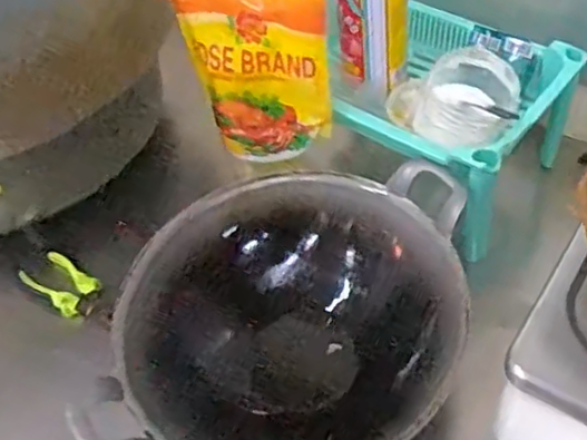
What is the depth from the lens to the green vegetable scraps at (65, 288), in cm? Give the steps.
Opposite edges: (21, 269), (79, 317)
Real size parallel to the image plane ≈ 7.5 cm
Apparent size = √((79 − 21)² + (317 − 269)²) = 75 px
Focal length ≈ 680 px
Distance from the camera = focal length × real size ÷ apparent size = 680 × 7.5 ÷ 75 = 68.0 cm
